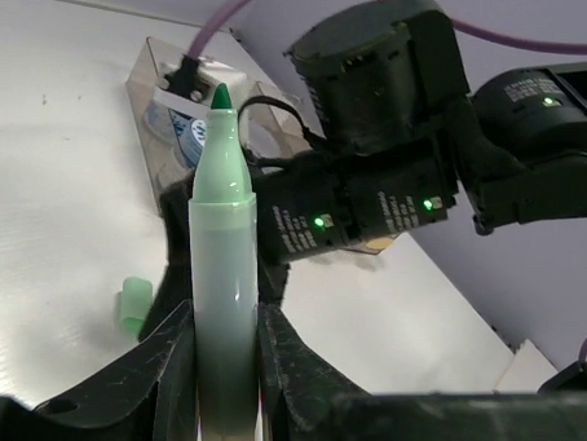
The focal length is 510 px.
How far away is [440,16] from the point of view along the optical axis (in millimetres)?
226

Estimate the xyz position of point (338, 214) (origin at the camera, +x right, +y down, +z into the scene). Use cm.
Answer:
(2.4, -0.3, 27.9)

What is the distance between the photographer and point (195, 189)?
11.2 centimetres

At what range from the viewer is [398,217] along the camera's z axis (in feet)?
0.911

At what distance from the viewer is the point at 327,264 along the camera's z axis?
1.911 ft

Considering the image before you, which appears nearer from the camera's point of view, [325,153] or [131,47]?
[325,153]

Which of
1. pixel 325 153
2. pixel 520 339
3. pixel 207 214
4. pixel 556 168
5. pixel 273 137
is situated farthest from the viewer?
pixel 520 339

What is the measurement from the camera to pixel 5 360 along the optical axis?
291mm

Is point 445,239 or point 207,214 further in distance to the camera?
point 445,239

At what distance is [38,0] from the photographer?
0.596m

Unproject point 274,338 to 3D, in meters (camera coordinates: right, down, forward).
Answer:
(-0.004, 0.026, 0.109)

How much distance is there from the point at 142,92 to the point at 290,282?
0.255 metres

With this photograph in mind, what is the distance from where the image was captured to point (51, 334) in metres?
0.320

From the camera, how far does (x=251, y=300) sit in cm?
11.8

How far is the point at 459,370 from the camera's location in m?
0.600

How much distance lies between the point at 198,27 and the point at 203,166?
81.1 centimetres

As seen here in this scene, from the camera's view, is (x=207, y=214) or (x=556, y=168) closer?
(x=207, y=214)

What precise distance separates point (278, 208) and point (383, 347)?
12.27 inches

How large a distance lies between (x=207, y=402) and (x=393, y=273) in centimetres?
58.1

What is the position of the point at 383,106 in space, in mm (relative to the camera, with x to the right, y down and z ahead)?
(41, -52, 240)

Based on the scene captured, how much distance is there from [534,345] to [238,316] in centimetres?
74.9

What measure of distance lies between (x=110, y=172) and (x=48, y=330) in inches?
7.33

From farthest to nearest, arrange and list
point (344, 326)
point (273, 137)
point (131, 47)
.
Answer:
1. point (131, 47)
2. point (273, 137)
3. point (344, 326)
